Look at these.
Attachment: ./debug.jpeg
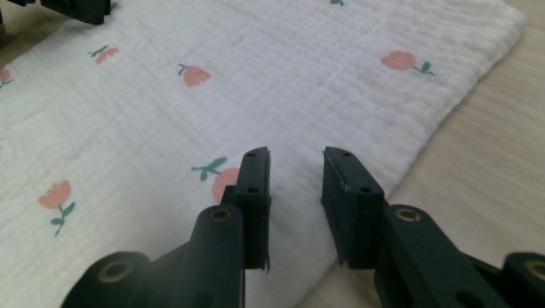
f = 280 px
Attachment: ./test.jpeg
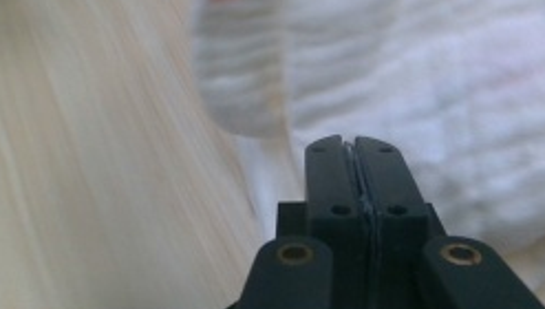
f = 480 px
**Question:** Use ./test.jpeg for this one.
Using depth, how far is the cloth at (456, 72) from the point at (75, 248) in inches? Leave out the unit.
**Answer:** 4.8

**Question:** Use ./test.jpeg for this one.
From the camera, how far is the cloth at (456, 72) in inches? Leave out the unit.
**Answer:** 4.3

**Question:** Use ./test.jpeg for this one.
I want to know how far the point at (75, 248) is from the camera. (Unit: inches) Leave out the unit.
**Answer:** 6.0

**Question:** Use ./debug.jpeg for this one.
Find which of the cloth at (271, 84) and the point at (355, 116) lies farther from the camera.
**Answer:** cloth at (271, 84)

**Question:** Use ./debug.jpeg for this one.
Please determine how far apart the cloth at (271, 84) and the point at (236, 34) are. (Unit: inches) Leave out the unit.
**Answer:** 2.2

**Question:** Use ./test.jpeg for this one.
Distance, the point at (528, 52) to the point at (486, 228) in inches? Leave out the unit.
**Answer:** 1.7

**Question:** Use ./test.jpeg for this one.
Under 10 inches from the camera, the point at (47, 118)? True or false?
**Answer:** true

